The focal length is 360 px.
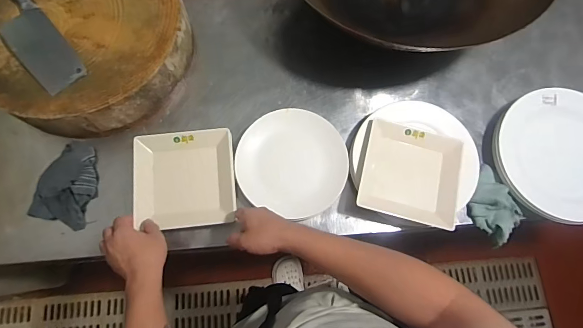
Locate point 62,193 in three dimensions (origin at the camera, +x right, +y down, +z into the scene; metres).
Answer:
(-0.444, 0.058, 0.697)

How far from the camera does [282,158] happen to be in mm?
745

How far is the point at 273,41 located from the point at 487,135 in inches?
20.53

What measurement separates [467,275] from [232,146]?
1334 millimetres

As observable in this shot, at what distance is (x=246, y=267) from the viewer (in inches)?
80.93

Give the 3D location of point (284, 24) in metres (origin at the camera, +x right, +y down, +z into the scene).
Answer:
(-0.016, -0.324, 0.835)

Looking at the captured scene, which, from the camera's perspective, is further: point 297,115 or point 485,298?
point 485,298

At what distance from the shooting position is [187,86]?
2.626 ft

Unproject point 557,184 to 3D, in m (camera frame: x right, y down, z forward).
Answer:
(0.589, 0.045, 0.795)

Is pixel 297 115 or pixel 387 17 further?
pixel 387 17

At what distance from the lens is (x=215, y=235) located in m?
0.704

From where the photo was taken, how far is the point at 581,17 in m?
0.878

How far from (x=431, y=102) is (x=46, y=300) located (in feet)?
5.316

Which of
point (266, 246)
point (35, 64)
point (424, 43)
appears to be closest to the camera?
point (266, 246)

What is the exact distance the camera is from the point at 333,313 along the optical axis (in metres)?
0.446

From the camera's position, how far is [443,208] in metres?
0.692

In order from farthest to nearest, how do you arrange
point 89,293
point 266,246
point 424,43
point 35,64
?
1. point 89,293
2. point 424,43
3. point 35,64
4. point 266,246

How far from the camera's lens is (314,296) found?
53.6 cm

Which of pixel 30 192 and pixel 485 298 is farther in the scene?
pixel 485 298

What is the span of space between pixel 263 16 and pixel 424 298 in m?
0.685

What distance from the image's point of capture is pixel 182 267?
2.008 metres

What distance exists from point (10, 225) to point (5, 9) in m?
0.421

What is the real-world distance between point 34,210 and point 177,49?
0.416 meters
